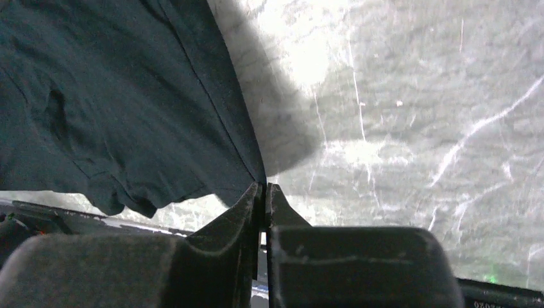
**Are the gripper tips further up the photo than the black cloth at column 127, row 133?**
no

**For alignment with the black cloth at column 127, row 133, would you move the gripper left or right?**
left

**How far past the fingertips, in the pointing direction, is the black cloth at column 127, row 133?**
75 mm

